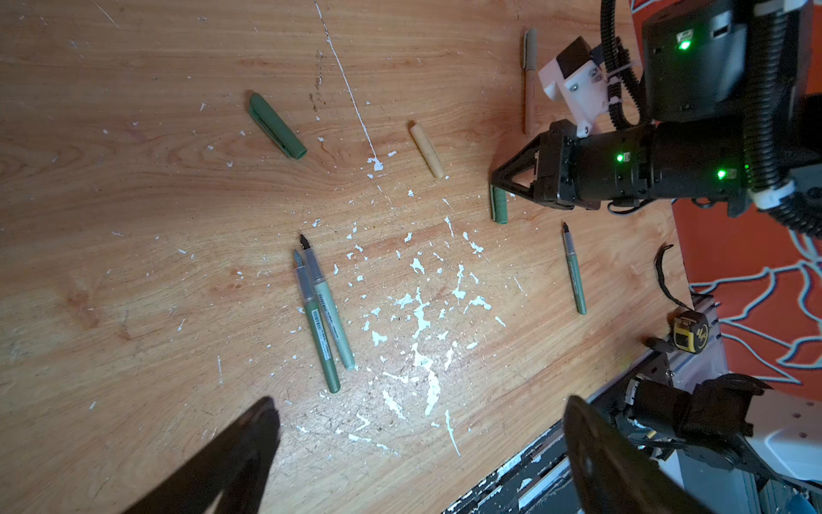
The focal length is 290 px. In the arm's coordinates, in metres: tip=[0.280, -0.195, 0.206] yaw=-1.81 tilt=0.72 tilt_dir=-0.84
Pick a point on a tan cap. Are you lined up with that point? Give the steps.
Tan cap: at (427, 150)
Spot straight below the gripper: (327, 330)
Gap right in the image ≈ 0.100 m
Gap up in the image ≈ 0.172 m
Image right, in the arm's axes = (cos(yaw), sin(yaw)) = (cos(-1.81), sin(-1.81)) = (-0.237, -0.972)
Image up, in the arm's axes = (-sin(yaw), cos(yaw)) = (0.972, -0.237)
Move = gap right × image right + gap up × image up = 0.100 × (-0.237, -0.972) + 0.172 × (0.972, -0.237) = (0.143, -0.138) m
Goal = tip + move = (0.280, -0.195) + (0.143, -0.138) = (0.423, -0.333) m
Length of the move = √(0.143² + (-0.138)²) = 0.199 m
Lined up (within 0.02 m)? 0.199 ≥ 0.02, so no
